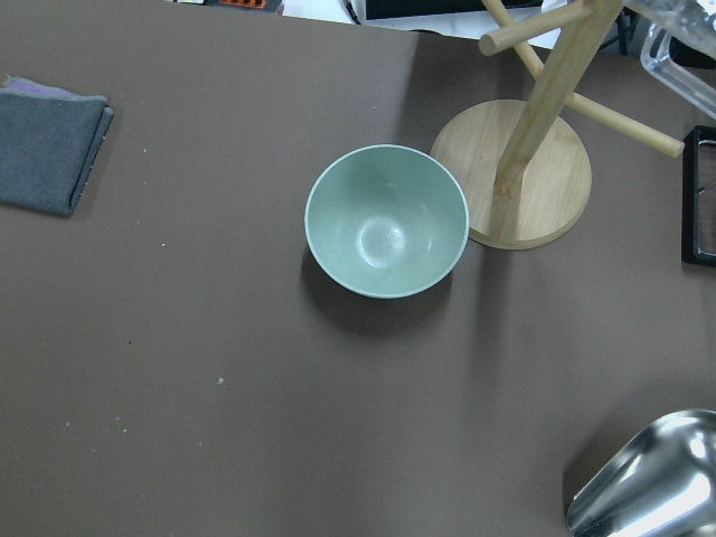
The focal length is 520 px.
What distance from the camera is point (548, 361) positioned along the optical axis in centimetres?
44.2

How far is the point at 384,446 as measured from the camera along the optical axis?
0.43 meters

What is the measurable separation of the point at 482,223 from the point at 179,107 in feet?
1.06

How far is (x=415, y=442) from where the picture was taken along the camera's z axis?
16.81 inches

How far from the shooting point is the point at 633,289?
457 millimetres

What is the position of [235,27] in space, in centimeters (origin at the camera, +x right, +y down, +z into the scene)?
(-13.2, -25.5, 55.0)

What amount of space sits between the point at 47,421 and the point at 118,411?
0.06 meters

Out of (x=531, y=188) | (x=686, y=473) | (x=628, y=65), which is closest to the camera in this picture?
(x=686, y=473)

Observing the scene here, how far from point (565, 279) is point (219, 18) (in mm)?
443

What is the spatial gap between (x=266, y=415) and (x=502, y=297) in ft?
0.75

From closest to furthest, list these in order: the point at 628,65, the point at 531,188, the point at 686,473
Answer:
the point at 686,473 → the point at 531,188 → the point at 628,65

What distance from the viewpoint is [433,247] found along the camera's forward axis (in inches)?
17.76

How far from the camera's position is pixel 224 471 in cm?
42.5

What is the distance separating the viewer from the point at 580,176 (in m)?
0.48

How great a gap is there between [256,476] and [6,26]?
545 millimetres

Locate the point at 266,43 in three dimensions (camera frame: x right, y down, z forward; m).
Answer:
(-0.097, -0.235, 0.543)

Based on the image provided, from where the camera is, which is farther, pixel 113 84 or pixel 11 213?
pixel 113 84

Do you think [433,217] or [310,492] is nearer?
[310,492]

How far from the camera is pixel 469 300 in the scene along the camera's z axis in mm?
459

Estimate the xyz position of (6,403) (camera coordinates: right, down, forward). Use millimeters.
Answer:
(-306, 118, 446)

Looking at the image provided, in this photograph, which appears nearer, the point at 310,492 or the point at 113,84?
the point at 310,492

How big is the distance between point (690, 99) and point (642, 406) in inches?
10.73

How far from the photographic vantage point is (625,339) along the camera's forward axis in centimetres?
44.5
